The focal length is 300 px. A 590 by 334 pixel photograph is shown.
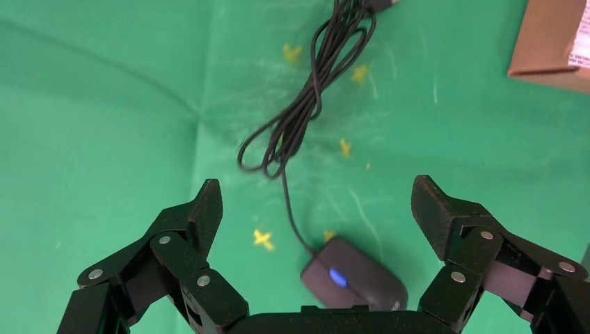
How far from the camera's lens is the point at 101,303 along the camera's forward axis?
0.250 feet

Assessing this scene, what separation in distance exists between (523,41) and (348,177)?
0.188 meters

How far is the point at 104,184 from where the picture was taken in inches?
8.15

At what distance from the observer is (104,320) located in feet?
0.244

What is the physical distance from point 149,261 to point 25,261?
0.586ft

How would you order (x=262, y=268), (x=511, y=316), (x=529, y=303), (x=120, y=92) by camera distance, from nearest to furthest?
1. (x=529, y=303)
2. (x=120, y=92)
3. (x=262, y=268)
4. (x=511, y=316)

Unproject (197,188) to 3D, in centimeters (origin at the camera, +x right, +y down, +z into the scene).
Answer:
(-7.3, 1.4, 22.4)

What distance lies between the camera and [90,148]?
0.199 meters

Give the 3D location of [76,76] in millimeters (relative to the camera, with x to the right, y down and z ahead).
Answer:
(-137, -59, 187)

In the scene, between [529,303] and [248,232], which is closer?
[529,303]

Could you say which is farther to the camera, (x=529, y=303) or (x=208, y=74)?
(x=208, y=74)

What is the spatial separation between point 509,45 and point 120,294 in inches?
12.88

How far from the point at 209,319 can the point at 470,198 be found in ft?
0.956

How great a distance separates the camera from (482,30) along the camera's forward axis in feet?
0.824

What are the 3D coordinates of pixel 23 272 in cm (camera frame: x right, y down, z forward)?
(-18.9, 7.1, 20.8)

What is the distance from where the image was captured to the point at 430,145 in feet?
0.872

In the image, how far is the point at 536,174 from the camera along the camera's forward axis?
30.6 centimetres

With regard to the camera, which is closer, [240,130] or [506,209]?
[240,130]

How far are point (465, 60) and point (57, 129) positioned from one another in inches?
12.14

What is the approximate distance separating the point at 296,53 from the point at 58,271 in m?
0.230

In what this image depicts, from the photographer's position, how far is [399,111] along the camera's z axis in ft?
0.820

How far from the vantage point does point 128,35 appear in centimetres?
18.9

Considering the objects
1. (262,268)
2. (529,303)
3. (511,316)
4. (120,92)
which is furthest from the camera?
(511,316)
